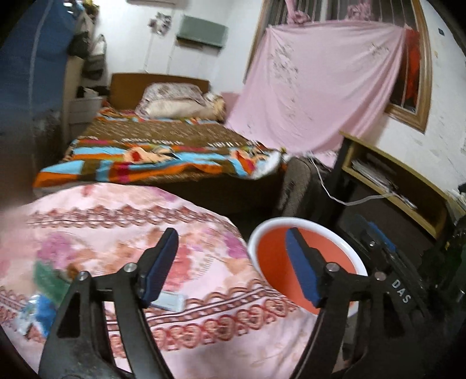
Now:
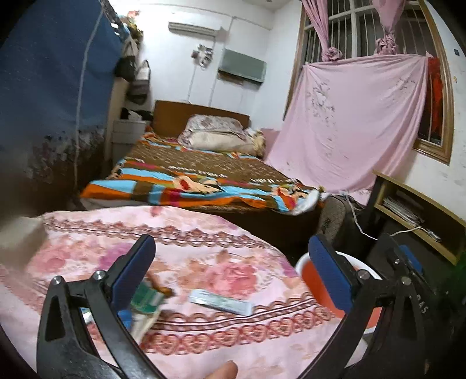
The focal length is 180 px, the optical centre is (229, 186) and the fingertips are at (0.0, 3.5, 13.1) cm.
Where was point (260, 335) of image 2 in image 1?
[192, 339]
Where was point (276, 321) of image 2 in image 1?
[212, 320]
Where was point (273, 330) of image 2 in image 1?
[208, 332]
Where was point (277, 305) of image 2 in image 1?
[215, 299]
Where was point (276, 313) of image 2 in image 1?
[212, 309]
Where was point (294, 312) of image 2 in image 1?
[237, 308]
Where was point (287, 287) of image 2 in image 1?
[230, 273]
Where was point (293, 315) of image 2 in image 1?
[235, 311]
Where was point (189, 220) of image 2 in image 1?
[120, 196]
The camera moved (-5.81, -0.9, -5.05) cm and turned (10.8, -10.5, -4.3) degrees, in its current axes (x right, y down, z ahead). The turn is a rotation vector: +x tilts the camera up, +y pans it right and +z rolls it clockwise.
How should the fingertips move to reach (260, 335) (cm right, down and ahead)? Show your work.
Match in image 1: (192, 339)
Lens distortion: large, but it has little effect on this depth
Corrected for the turn = (192, 339) rotated by (-10.8, 10.5, 4.3) degrees = (207, 400)
Shift in y = 400 - 335 = 65 px
Pixels from centre = 400 - 186 = 214 px
Depth = (focal length × move down - pixels from centre × move ahead) / shift = (180 × (-0.9) - 214 × (-5.05)) / 65 = (-162 - (-1080.7)) / 65 = 918.7 / 65 = 14.1 cm
Right of the camera ≈ 3.3 cm
Down from the camera ≈ 16.1 cm
From the fingertips = (right, down, depth) - fingertips = (3.3, 16.1, 14.1) - (0.0, 3.5, 13.1) = (3.3, 12.6, 1.0) cm
If I closed now, would that point be between the fingertips? no
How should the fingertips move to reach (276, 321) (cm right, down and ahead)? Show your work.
Match in image 1: (212, 320)
Lens distortion: too large to triangulate
Estimated depth ≈ 16.0 cm
Right of the camera ≈ 5.4 cm
Down from the camera ≈ 15.8 cm
From the fingertips = (right, down, depth) - fingertips = (5.4, 15.8, 16.0) - (0.0, 3.5, 13.1) = (5.4, 12.3, 2.9) cm
If I closed now, would that point be between the fingertips? no
